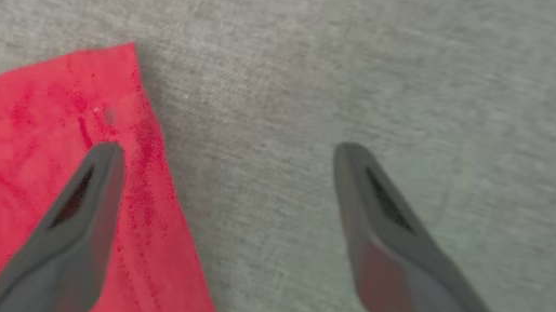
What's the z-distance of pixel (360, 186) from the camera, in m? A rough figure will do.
0.10 metres
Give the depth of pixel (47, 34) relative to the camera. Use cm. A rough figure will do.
13 centimetres
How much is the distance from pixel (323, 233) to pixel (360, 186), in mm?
42 millimetres
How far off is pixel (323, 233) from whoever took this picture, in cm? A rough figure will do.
14 centimetres
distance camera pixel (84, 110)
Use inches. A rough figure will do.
5 inches
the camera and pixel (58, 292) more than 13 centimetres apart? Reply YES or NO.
NO
